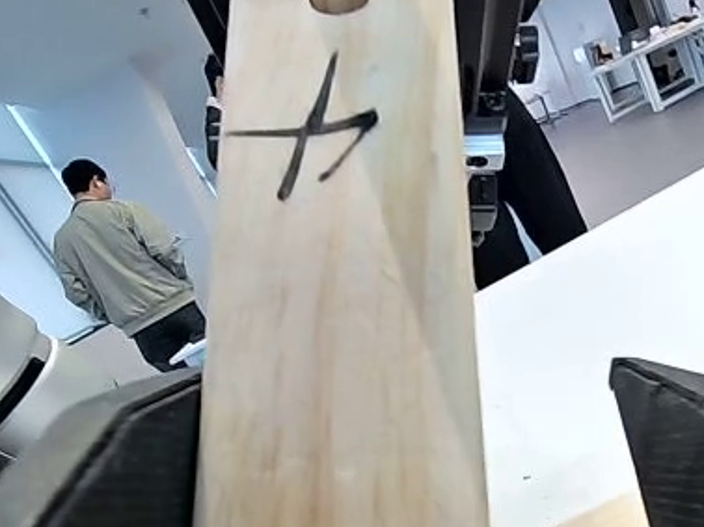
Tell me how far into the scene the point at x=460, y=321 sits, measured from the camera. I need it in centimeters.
7.9 cm
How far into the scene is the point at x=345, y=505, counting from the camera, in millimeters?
69 mm
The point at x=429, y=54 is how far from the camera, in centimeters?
9.5 cm
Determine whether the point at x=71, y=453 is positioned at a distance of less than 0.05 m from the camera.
no
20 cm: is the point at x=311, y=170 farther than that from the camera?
no
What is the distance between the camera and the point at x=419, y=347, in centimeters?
7.6 cm
